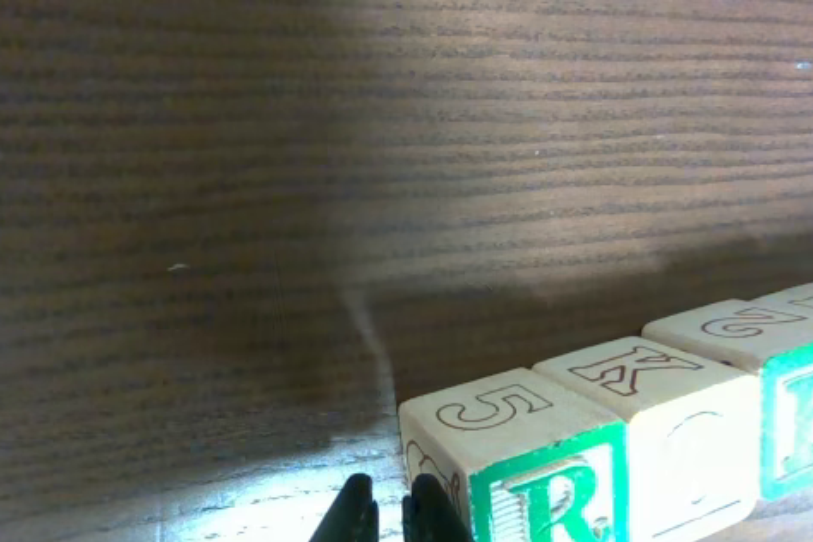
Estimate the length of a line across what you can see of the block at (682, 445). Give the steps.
Real span ≈ 3.9 cm
Opposite edges: (628, 339), (724, 527)
Span in pixels = √((724 − 628)² + (527 − 339)²) = 211 px
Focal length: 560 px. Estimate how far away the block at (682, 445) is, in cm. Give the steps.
Depth = focal length × real span / span in pixels = 560 × 3.9 / 211 = 10.4 cm
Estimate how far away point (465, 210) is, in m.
0.10
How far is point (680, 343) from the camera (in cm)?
11.6
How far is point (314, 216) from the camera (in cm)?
9.6
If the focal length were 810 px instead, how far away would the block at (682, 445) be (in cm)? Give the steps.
Depth = focal length × real span / span in pixels = 810 × 3.9 / 211 = 15.0 cm
